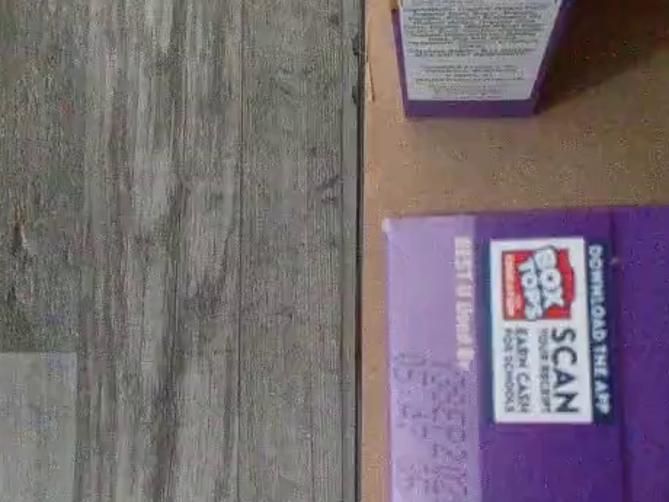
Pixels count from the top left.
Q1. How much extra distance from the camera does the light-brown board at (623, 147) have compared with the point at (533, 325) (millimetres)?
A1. 199 mm

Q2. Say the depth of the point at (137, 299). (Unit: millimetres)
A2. 406 mm

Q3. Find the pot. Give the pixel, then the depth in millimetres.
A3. I can't spot any pot.

